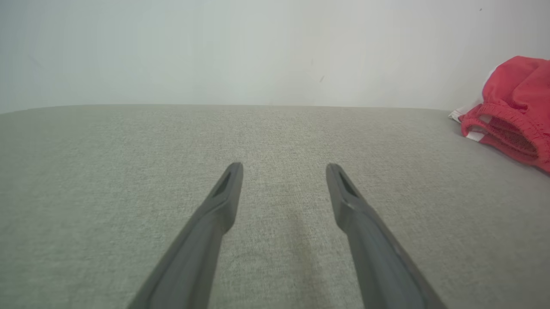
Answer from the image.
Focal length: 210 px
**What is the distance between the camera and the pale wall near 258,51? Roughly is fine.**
The pale wall near 258,51 sits about 45cm away.

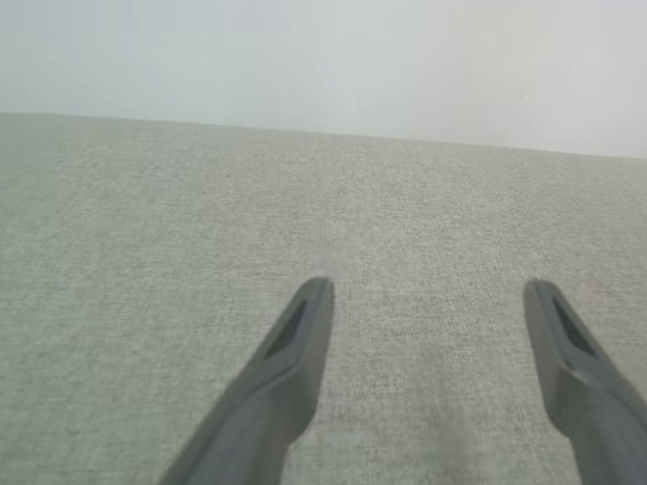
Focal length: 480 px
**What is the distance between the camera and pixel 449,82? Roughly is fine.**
Pixel 449,82 sits about 51cm away.

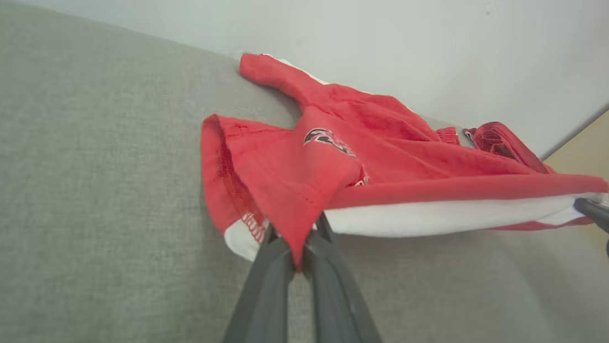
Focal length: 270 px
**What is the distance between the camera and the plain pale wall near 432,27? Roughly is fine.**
The plain pale wall near 432,27 sits about 60cm away.

